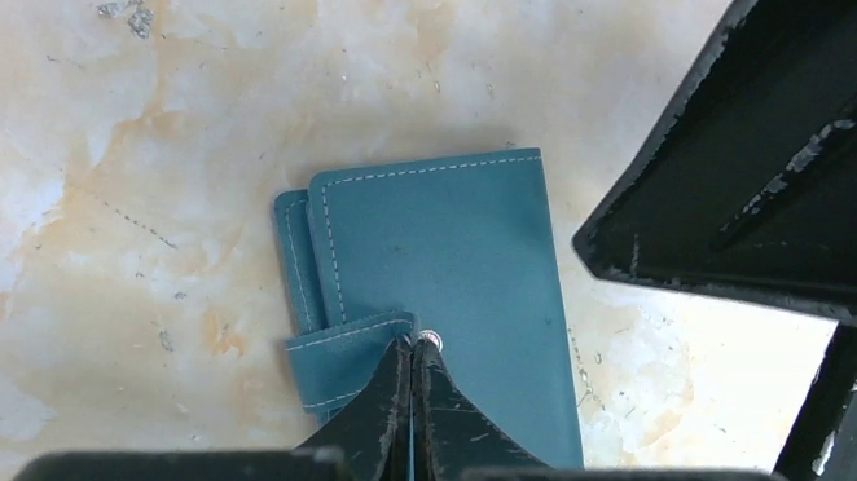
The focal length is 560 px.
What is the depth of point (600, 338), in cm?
19.1
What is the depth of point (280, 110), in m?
0.158
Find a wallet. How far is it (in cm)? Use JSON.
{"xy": [417, 246], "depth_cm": 16.2}
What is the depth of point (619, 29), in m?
0.186
